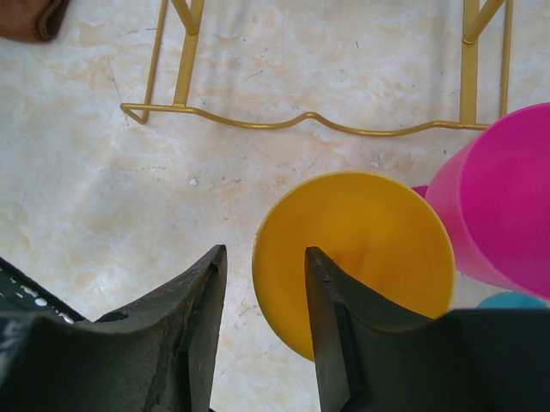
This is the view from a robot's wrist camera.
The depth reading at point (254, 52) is 33.3 cm.
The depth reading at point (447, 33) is 31.6 cm.
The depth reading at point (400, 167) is 30.5 cm.
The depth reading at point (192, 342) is 8.2 cm.
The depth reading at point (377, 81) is 31.7 cm.
